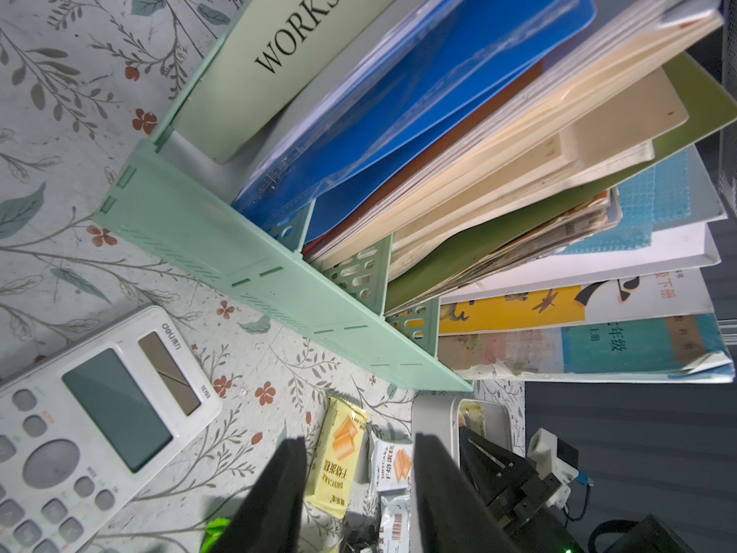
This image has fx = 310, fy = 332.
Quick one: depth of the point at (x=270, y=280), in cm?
19.4 cm
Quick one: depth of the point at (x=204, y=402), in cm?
18.9 cm
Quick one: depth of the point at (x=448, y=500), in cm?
6.8 cm
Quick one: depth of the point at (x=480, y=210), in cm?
20.1 cm
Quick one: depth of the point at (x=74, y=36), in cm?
17.9 cm
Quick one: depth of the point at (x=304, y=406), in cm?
26.4 cm
